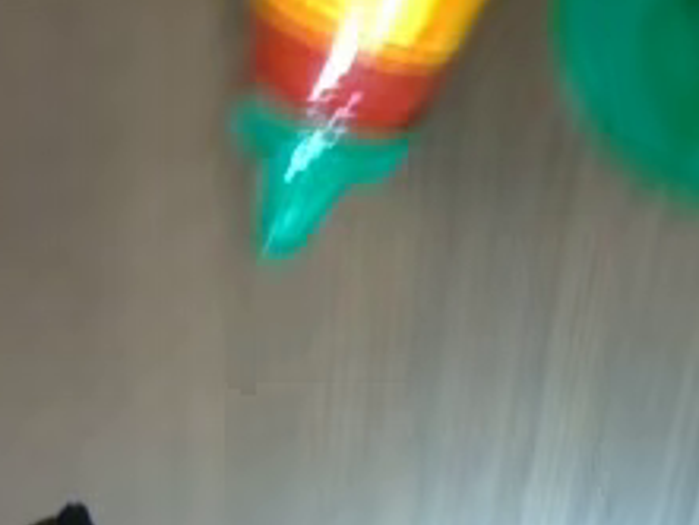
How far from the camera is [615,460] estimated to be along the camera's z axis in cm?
26.3

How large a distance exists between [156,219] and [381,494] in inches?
3.78

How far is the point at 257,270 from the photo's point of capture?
28.6cm

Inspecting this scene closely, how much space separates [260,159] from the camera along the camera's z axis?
237 mm

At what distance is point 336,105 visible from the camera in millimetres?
219

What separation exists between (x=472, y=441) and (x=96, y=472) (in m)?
0.114

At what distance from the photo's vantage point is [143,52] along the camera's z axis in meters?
0.282

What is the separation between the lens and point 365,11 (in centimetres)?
20.6

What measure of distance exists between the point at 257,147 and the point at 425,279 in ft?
0.196

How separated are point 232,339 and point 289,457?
1.43 inches

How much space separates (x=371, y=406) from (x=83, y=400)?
0.282ft

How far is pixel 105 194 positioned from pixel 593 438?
0.478ft

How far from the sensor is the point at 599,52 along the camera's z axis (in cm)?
15.6

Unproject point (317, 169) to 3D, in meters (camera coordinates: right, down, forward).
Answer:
(-0.006, -0.021, 0.231)

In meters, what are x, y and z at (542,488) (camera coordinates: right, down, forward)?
(0.052, 0.060, 0.273)

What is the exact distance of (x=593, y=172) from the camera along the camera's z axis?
0.244 m

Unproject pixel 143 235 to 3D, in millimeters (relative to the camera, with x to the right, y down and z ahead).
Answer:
(-53, -8, 297)

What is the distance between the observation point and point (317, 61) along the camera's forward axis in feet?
0.702
